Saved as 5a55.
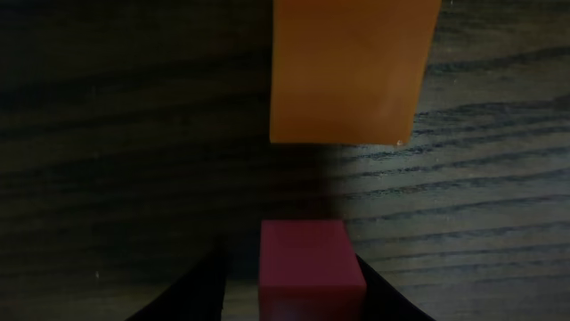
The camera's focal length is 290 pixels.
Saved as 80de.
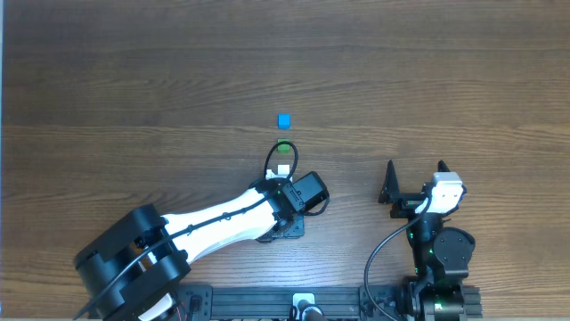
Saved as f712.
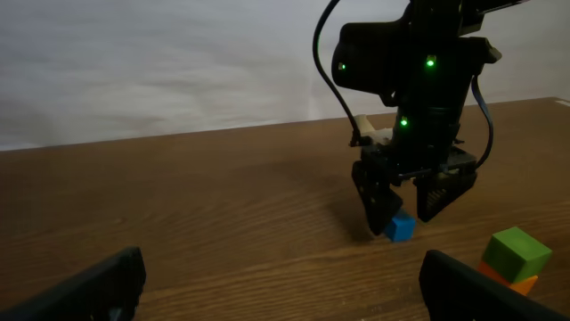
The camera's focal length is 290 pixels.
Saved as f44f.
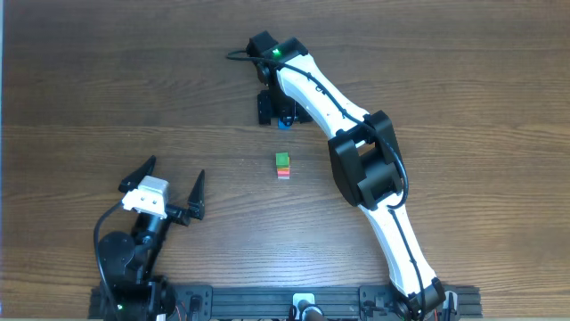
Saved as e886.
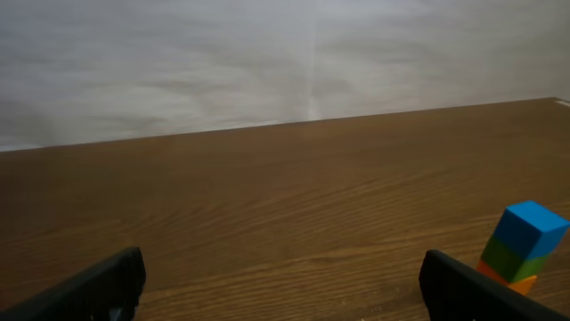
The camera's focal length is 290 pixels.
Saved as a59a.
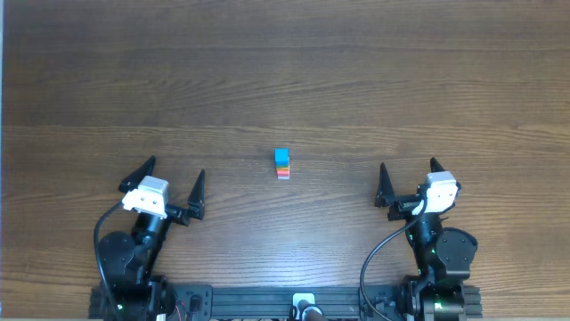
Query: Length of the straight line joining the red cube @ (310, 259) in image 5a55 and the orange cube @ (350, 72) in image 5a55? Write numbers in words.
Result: five centimetres
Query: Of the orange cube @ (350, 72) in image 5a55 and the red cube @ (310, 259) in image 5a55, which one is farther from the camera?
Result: the red cube
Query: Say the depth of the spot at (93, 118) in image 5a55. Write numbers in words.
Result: eight centimetres
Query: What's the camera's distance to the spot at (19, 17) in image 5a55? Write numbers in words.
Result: seven centimetres
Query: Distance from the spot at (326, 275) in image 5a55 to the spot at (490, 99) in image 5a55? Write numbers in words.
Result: six centimetres
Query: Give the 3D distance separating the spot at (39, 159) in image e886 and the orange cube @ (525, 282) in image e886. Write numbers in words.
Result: seventy-one centimetres
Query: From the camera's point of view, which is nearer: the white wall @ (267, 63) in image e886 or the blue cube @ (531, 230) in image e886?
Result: the blue cube
